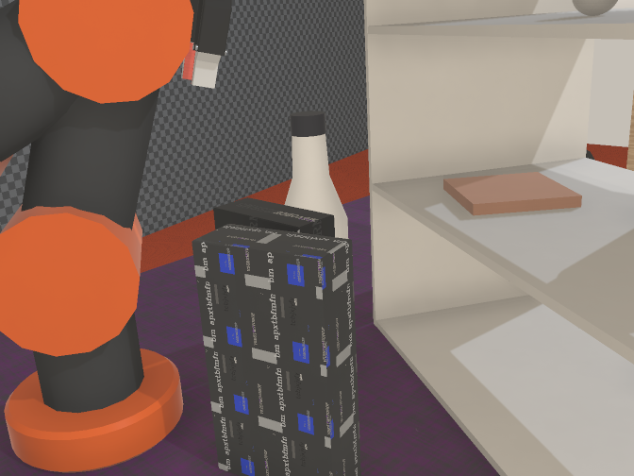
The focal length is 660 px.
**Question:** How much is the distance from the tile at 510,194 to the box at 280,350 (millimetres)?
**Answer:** around 246 mm

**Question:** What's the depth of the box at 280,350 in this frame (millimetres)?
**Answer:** around 415 mm

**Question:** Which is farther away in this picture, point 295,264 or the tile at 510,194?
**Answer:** the tile at 510,194

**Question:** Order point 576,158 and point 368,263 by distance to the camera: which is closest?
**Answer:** point 576,158

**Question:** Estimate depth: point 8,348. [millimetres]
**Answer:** around 681 mm

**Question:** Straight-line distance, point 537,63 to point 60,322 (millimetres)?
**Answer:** around 493 mm

